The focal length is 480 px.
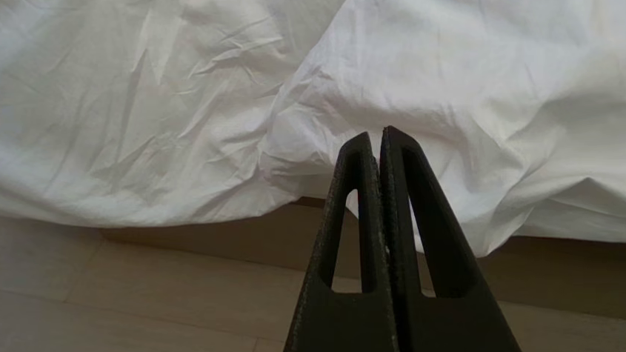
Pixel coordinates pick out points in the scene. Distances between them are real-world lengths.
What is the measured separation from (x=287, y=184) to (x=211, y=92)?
0.375 ft

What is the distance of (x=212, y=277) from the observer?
0.836 meters

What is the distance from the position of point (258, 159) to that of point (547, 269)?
22.22 inches

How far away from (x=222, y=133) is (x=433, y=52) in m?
0.236

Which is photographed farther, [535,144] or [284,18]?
[284,18]

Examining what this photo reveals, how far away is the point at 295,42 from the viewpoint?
39.7 cm

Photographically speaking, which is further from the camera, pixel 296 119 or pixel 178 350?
pixel 178 350

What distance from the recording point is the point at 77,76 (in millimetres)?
440

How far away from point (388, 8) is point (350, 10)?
0.119ft

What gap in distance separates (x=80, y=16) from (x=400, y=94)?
29.5cm

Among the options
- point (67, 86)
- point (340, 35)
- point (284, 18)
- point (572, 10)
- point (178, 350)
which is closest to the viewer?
point (572, 10)

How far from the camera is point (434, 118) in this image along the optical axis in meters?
0.262

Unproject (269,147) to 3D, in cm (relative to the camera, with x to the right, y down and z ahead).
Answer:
(-3.5, -2.4, 39.6)

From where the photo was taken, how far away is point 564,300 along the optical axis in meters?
0.764

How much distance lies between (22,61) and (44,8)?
5.7cm

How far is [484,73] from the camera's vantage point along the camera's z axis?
0.851ft

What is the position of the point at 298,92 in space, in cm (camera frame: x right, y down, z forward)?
(-1.0, -6.3, 36.1)

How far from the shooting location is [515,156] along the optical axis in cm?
23.9

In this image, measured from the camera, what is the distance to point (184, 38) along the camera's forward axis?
435 mm

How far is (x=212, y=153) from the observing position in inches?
18.30

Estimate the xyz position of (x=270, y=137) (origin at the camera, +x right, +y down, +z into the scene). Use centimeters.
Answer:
(-3.3, -3.1, 39.4)

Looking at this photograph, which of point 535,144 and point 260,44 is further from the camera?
point 260,44

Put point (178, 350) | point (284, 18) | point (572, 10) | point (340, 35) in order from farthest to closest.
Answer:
1. point (178, 350)
2. point (284, 18)
3. point (340, 35)
4. point (572, 10)
